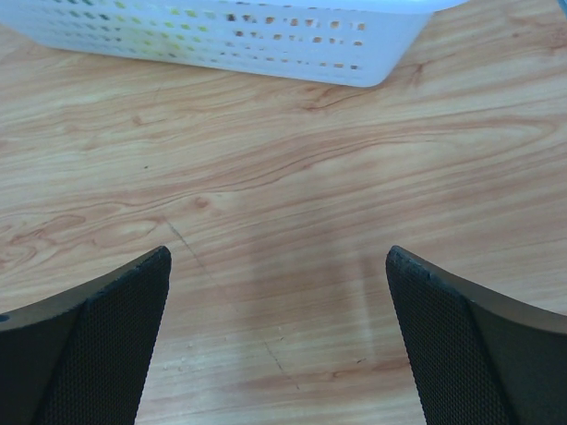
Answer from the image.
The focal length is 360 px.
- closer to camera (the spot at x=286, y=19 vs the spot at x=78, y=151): The spot at x=286, y=19.
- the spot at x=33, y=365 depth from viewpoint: 6.8 cm.
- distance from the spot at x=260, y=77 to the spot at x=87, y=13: 11.0 cm.
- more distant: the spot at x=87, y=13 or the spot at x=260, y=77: The spot at x=260, y=77.
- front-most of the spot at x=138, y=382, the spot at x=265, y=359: The spot at x=138, y=382.
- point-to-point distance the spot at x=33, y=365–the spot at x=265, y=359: 13.7 cm.
